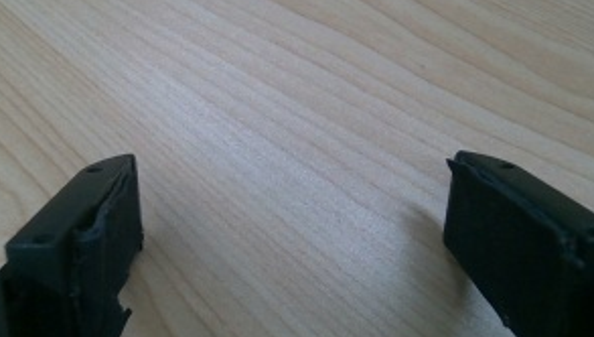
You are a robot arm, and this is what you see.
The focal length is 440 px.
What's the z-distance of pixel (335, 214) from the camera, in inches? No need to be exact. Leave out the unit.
4
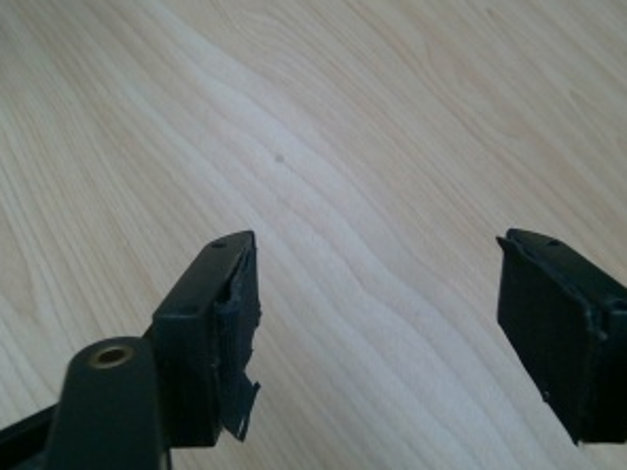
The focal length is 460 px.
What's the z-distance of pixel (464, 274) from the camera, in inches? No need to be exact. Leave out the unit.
8
